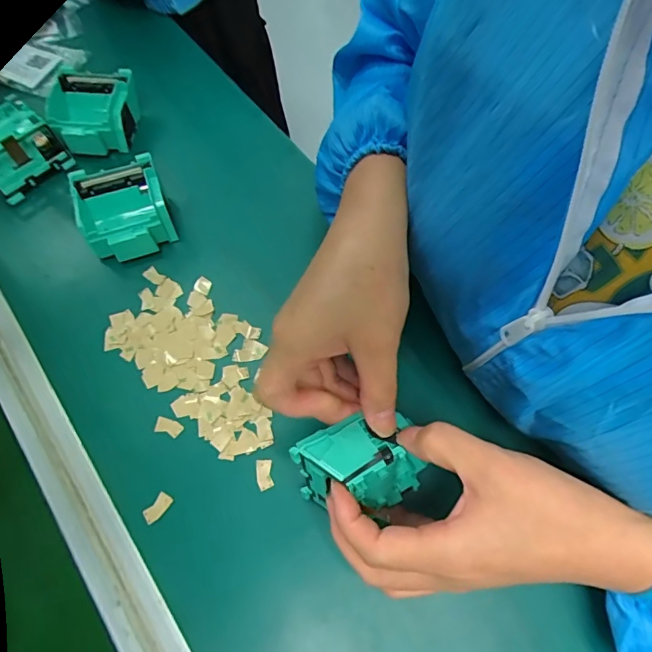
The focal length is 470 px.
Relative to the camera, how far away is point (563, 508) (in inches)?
8.78

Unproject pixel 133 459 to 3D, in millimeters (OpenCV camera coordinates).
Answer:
(-140, 97, 339)

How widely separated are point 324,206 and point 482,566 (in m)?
0.254

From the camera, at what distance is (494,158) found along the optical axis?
0.717ft

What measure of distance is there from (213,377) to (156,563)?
5.21 inches

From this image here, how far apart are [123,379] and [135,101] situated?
0.264 metres

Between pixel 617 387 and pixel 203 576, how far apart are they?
0.276 meters

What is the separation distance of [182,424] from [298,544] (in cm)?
12.2

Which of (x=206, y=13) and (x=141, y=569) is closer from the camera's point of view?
(x=141, y=569)

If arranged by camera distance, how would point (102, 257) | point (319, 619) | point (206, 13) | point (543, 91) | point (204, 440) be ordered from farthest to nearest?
point (206, 13), point (102, 257), point (204, 440), point (319, 619), point (543, 91)

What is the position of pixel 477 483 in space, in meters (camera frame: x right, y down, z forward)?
(0.076, 0.079, 0.232)

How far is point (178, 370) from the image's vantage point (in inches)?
14.43

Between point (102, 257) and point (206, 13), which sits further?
point (206, 13)

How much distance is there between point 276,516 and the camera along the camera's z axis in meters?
0.326

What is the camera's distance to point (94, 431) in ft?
1.144

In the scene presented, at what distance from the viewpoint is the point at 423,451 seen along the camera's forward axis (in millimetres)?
245

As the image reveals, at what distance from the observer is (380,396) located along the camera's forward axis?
26.1cm

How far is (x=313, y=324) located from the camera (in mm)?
244

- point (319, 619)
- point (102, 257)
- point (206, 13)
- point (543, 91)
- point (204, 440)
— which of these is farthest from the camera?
point (206, 13)

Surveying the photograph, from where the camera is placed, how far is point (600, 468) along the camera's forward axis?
0.766 feet

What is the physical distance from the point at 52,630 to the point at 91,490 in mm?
97

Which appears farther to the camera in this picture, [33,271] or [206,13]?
[206,13]

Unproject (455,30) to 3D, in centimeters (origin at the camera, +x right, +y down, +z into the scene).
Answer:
(5.9, -13.5, 21.2)
